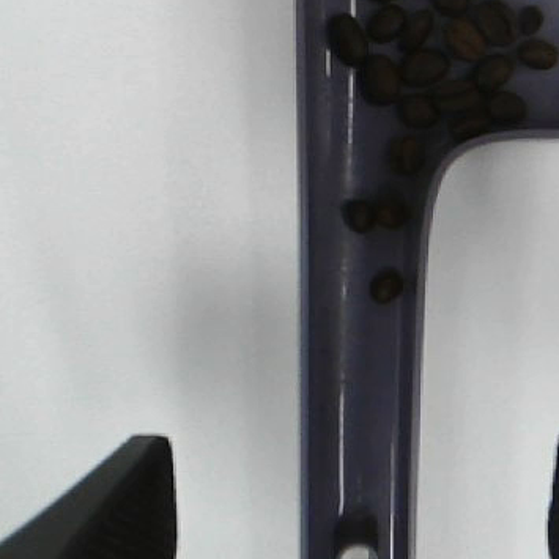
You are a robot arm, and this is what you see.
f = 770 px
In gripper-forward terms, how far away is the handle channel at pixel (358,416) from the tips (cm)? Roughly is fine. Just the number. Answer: 8
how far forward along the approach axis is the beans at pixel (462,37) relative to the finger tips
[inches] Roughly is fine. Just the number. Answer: 4
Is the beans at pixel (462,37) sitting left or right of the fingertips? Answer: right
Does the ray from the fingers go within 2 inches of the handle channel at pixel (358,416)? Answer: Yep.
